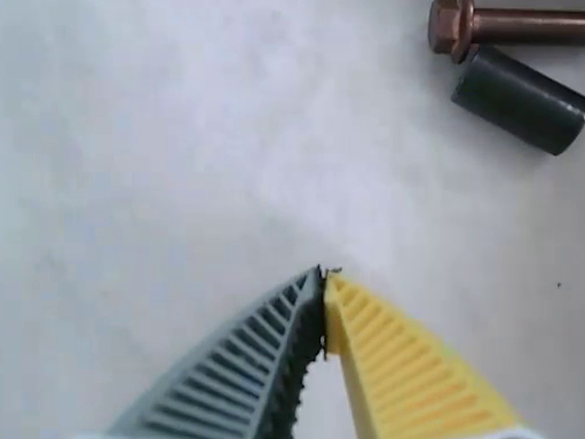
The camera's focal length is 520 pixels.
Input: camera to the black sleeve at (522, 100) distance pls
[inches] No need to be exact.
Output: 5 in
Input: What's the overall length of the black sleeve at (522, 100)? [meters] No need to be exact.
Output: 0.03 m
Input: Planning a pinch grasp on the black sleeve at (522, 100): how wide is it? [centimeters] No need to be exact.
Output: 2 cm
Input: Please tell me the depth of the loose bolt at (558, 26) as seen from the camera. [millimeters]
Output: 147 mm
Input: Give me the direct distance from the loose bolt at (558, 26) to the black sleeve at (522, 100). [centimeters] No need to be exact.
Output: 3 cm
